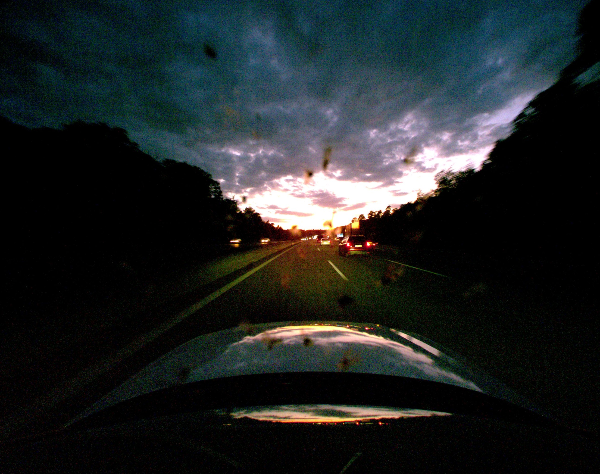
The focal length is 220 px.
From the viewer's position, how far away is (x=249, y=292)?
6365mm

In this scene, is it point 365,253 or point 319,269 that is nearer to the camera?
point 319,269

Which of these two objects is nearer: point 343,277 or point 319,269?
point 343,277

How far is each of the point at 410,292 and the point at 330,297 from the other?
2.22 meters

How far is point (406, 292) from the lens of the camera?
610 cm

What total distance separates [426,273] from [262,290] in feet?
22.4

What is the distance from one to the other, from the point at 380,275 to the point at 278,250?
59.4 ft

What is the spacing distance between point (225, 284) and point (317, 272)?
403 centimetres

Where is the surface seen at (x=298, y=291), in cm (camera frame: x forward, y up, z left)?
(639, -157, 17)

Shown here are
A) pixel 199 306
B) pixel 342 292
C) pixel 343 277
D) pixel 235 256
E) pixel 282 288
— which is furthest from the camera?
pixel 235 256

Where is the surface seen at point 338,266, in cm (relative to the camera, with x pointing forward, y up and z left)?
(1152, -158, -178)

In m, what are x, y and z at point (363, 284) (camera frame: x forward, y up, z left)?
(7.20, -1.55, -1.89)

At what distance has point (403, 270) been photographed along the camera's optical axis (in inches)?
389

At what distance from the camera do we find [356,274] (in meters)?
9.12

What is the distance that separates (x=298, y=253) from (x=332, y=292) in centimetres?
1560

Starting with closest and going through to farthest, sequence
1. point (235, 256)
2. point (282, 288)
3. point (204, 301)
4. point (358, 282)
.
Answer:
1. point (204, 301)
2. point (282, 288)
3. point (358, 282)
4. point (235, 256)

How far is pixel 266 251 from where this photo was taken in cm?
1949

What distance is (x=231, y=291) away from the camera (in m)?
6.50

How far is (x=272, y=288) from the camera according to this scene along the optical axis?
6847 millimetres

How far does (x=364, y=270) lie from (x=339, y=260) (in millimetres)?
4481

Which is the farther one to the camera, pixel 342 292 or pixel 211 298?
pixel 342 292

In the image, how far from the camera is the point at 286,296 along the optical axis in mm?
6035

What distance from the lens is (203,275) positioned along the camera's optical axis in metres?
7.64
